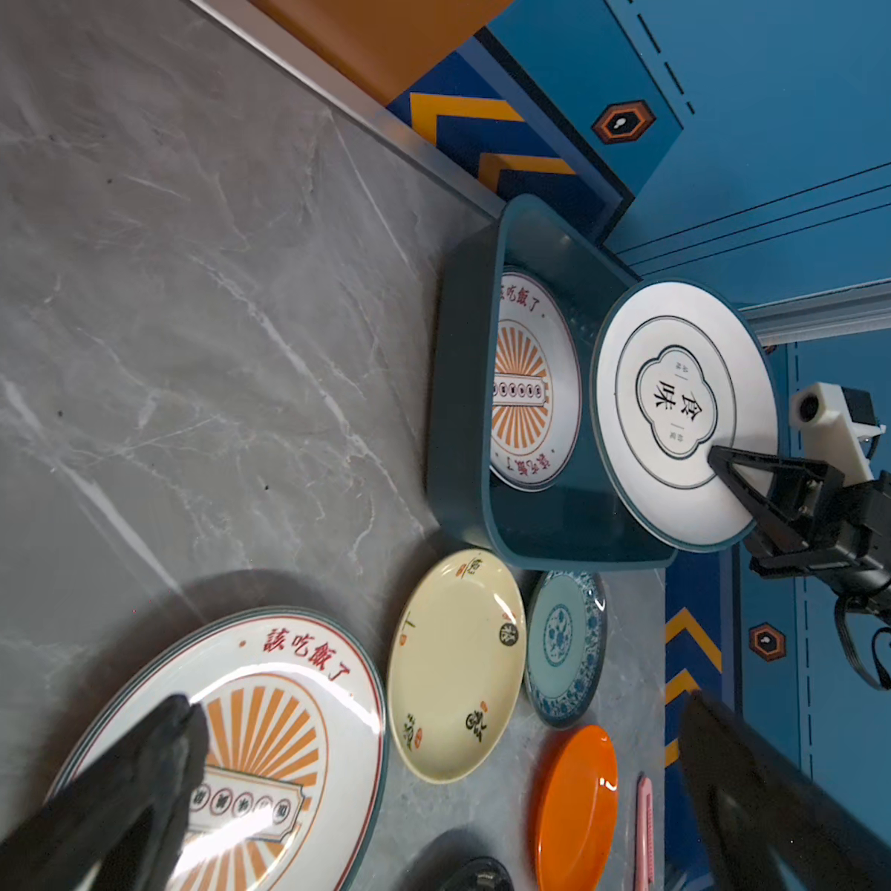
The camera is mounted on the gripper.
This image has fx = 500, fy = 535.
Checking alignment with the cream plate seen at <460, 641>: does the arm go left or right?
right
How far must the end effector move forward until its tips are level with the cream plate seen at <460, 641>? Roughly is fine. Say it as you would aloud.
twenty-two centimetres
